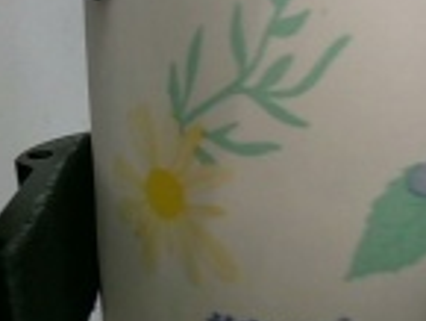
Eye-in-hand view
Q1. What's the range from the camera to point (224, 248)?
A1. Approximately 0.064 metres.

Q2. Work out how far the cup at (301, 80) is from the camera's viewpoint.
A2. 0.058 metres or so.

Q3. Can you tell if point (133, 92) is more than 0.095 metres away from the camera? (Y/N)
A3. N

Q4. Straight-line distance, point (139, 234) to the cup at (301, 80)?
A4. It's about 0.025 metres.

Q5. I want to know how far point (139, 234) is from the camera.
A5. Estimated at 0.070 metres.

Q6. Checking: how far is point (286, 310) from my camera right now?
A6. It's about 0.064 metres away.

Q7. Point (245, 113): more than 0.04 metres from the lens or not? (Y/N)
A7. Y

